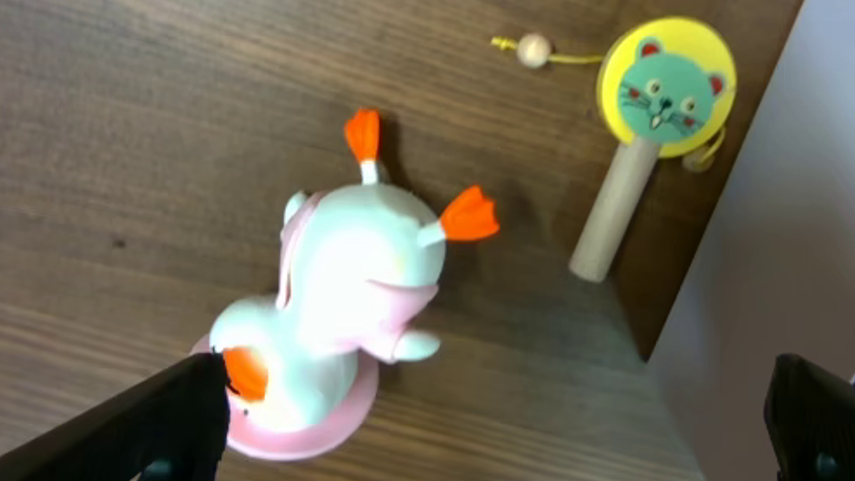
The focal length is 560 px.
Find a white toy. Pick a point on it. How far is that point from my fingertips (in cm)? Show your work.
Where the fingertips would meet: at (495, 382), depth ≈ 9.5 cm
White toy: at (298, 339), depth ≈ 18.6 cm
Forward = object depth - fingertip depth = 18.6 - 9.5 = 9.1 cm
Right of the fingertips ≈ -6.6 cm
Down from the fingertips ≈ 1.8 cm
Straight-line distance = √(forward² + right² + down²) = √(9.1² + (-6.6)² + 1.8²) = 11.4 cm
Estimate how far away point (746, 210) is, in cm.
21.0
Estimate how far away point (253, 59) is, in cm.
19.4
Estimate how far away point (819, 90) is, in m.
0.186
